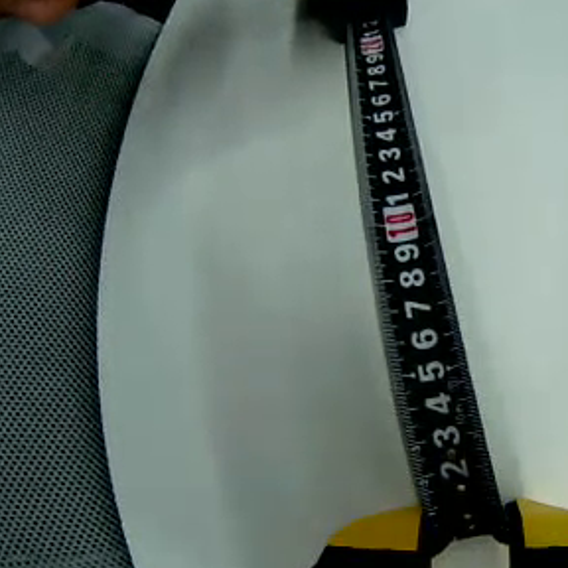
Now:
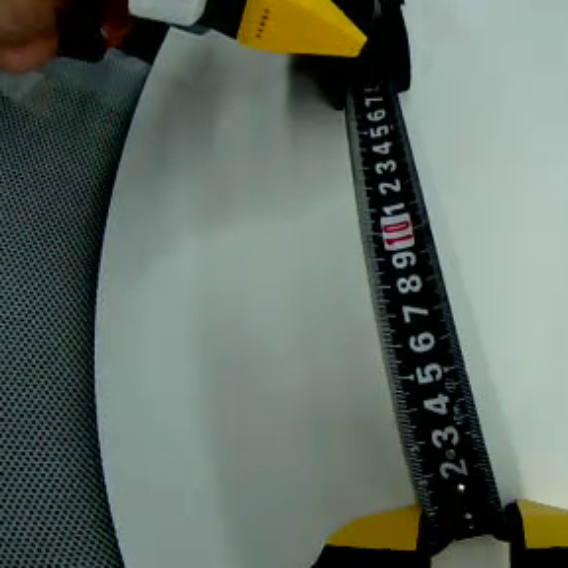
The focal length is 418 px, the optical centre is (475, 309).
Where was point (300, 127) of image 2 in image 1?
[303, 59]
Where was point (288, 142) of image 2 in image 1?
[293, 75]
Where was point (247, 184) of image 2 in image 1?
[252, 111]
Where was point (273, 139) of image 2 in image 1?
[278, 73]
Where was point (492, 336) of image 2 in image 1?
[471, 231]
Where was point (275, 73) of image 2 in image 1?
[282, 19]
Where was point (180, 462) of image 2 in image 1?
[169, 366]
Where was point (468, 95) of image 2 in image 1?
[459, 33]
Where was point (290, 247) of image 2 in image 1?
[289, 160]
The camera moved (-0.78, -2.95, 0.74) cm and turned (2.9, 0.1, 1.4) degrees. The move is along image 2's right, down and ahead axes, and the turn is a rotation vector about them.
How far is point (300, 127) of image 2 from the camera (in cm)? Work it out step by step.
Same point in image 1: (303, 59)
Lens distortion: too large to triangulate
Estimated depth ≈ 17.4 cm
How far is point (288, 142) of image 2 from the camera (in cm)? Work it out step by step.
Same point in image 1: (293, 75)
Lens distortion: too large to triangulate
Estimated depth ≈ 17.2 cm
